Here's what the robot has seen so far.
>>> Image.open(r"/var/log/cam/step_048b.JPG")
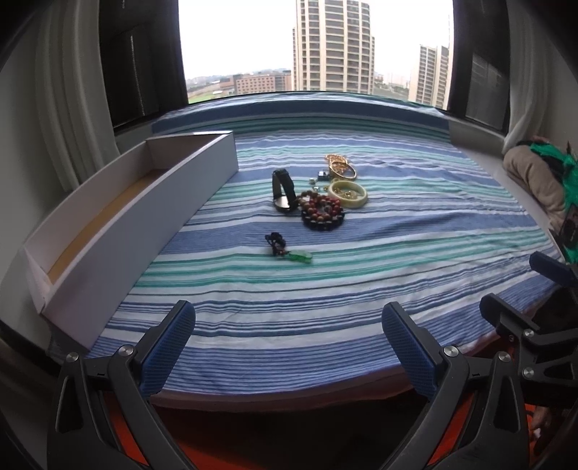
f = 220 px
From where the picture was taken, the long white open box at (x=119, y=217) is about 234 mm away.
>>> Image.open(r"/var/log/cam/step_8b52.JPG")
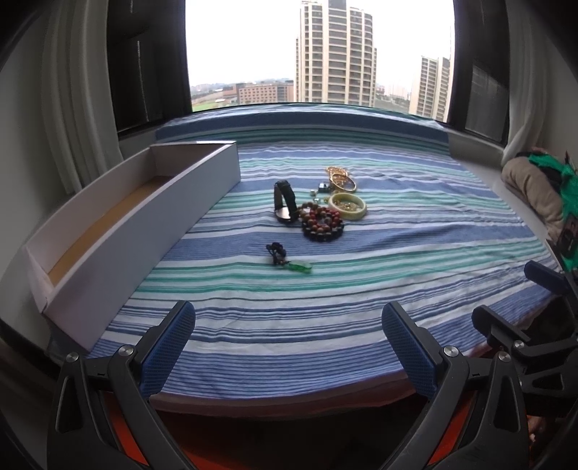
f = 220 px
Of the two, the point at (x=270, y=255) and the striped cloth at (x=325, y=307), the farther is the point at (x=270, y=255).
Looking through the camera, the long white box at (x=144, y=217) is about 277 mm away.
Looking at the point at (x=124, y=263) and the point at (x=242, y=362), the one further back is the point at (x=124, y=263).
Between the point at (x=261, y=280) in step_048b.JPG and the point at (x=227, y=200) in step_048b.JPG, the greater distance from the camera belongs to the point at (x=227, y=200) in step_048b.JPG.
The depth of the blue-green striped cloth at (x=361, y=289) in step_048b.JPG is 266 mm.
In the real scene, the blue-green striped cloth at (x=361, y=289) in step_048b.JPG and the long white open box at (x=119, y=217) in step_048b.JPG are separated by 331 mm, point to point.
